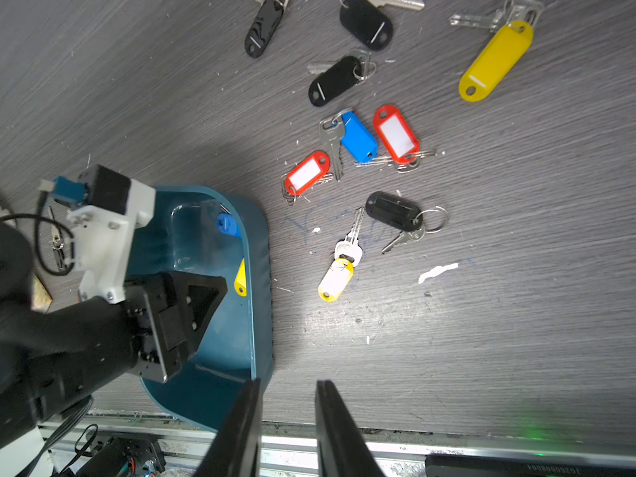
Input: what is distance of point (592, 182) to the camera
Report lengths in inches. Round it. Number only.
Output: 8
Input: How much distance lies between point (506, 231) and point (282, 159), point to point (inches)? Round it. Number only.
Output: 8
Input: Compute the norm of the vector from point (364, 110) to point (594, 18). Report lengths in inches. Round it. Number only.
Output: 6
Input: Does the gap between the lens and point (601, 427) exceed 5 inches? Write 1 for yes and 0 for no.
Output: 1
Input: How far back from the lens is point (506, 231) (inches)? Round it. Number only.
Output: 9
Input: Depth estimate for point (168, 228), please. Report lengths in inches. Round it. Number only.
Output: 13
Input: How far does the camera sit from point (594, 18) (inches)? Round it. Number only.
Output: 7
